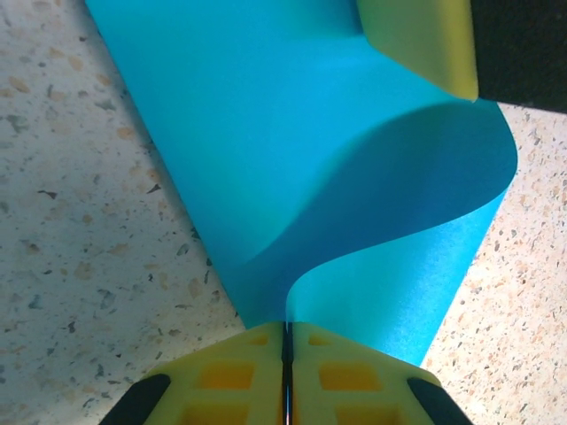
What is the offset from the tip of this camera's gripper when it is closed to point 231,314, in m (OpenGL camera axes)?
(-0.016, 0.005, -0.004)

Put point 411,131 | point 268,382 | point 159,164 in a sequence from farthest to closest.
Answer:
point 411,131, point 159,164, point 268,382

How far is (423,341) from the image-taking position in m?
0.12

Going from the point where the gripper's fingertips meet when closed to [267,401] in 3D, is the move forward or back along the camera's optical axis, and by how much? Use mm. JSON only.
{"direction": "back", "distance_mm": 38}

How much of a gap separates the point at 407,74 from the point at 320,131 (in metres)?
0.03

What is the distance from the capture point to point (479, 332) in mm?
142

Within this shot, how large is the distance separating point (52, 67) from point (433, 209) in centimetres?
11.0

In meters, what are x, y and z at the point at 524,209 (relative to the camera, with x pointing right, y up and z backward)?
(0.096, 0.001, -0.136)

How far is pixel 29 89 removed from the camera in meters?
0.07

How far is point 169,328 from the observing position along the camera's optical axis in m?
0.09

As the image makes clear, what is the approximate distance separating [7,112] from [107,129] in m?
0.02

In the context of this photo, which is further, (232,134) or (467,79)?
(232,134)

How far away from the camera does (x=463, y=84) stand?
6.2 cm

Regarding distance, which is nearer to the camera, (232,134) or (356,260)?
(232,134)

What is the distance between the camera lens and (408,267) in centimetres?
11.4

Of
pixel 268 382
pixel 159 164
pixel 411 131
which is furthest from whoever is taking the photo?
pixel 411 131

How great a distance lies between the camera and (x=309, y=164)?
0.10 meters

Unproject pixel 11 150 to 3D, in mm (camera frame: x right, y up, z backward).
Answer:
(-56, 13, -70)

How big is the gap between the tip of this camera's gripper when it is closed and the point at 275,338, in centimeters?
1.7

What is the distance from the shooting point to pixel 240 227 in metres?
0.09

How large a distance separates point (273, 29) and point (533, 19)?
0.175 feet

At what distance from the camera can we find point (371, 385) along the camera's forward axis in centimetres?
6.4

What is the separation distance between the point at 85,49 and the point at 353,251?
8.6cm

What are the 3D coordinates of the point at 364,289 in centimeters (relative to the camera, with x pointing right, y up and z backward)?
(2.6, -2.5, -11.1)

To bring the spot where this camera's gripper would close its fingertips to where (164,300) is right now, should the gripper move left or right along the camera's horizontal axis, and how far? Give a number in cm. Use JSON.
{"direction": "left", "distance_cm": 3.2}

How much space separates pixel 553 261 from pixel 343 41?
13.8 centimetres

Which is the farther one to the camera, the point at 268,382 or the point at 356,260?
the point at 356,260
